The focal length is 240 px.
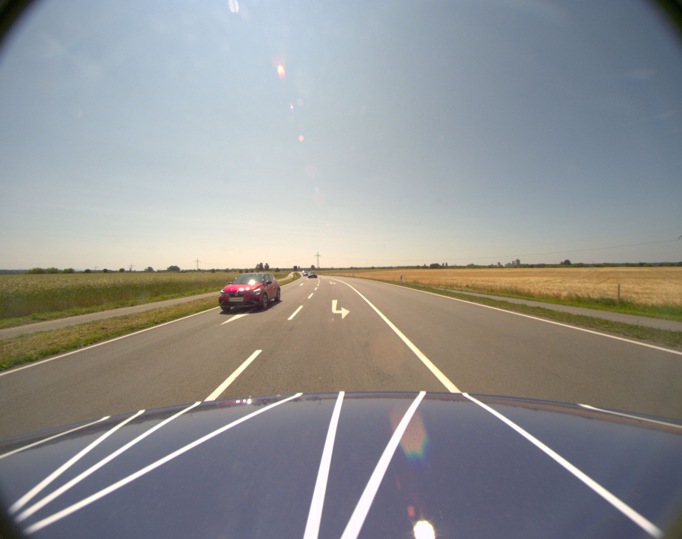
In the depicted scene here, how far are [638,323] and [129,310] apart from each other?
71.2ft

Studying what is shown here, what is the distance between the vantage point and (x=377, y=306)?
10.5m

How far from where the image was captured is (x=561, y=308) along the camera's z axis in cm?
1207

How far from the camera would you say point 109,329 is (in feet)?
25.6

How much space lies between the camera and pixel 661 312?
9.51m

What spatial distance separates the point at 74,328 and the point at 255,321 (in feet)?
20.9

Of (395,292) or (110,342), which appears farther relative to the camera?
(395,292)

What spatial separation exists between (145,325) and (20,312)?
7.24 m

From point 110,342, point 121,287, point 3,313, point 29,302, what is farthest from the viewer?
point 121,287

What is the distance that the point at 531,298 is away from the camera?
16.1 m

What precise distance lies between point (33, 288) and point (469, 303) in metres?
19.6

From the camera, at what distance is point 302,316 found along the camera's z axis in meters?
8.93

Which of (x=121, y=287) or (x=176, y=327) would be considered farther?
(x=121, y=287)

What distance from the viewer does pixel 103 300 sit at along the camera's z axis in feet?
44.6

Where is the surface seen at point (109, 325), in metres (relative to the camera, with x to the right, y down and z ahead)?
(-8.09, 1.85, 8.31)

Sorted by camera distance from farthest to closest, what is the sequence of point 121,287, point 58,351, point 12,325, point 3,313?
1. point 121,287
2. point 3,313
3. point 12,325
4. point 58,351

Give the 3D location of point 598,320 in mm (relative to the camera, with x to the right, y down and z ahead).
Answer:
(9389, 1766, 8773)

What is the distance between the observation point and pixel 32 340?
21.7ft

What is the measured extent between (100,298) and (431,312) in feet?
57.6

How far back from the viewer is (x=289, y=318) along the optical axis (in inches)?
341

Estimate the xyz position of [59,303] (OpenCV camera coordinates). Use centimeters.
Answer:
(-1355, 148, 1150)

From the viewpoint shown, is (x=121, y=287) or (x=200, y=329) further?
(x=121, y=287)

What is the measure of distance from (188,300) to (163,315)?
7.20 meters
